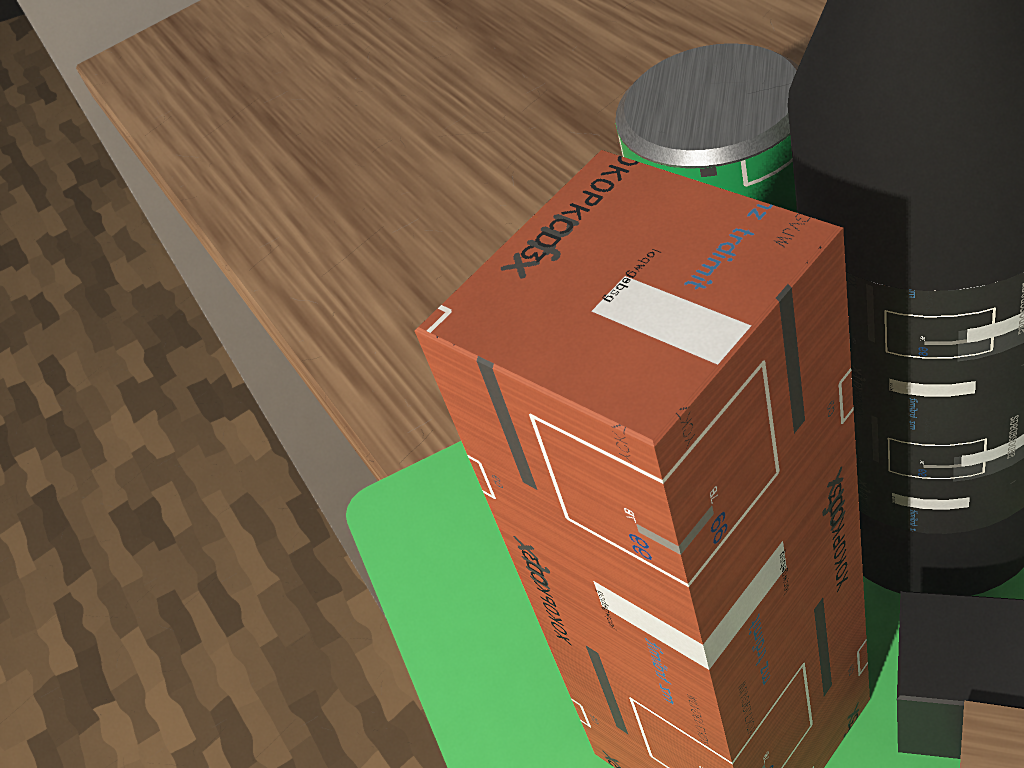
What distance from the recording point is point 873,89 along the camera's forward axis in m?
0.289

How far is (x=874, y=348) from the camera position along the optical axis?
0.342 m

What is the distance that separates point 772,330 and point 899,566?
0.654ft

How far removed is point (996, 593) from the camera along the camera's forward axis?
16.49 inches

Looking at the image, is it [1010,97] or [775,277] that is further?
[1010,97]

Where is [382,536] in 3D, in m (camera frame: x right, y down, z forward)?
(-0.053, 0.062, 0.500)

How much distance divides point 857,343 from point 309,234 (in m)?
0.375

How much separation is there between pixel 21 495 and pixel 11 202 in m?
0.833

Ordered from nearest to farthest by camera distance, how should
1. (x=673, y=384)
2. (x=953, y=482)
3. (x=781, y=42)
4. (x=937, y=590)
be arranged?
(x=673, y=384) → (x=953, y=482) → (x=937, y=590) → (x=781, y=42)

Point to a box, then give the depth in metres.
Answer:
(672, 462), 0.236 metres

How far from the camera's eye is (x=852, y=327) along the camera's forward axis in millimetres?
342

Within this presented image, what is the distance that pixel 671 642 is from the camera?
0.293 metres

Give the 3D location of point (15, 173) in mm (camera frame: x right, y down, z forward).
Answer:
(-1036, -439, 2553)

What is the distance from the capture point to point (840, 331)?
27.3 centimetres

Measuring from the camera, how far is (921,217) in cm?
29.9

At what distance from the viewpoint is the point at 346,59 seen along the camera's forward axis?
76.2cm

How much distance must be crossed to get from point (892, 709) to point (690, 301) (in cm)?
21.4

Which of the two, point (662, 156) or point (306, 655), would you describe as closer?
point (662, 156)
